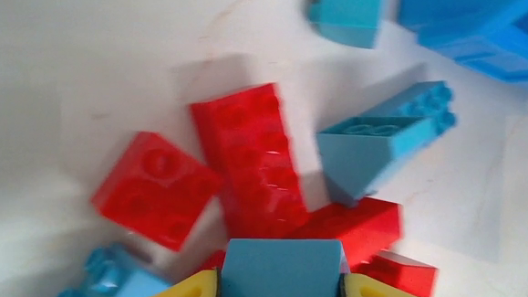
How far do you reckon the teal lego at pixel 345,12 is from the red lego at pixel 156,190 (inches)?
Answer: About 4.5in.
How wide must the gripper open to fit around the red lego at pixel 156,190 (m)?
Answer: Probably around 0.033m.
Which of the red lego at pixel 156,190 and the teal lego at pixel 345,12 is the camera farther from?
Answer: Probably the teal lego.
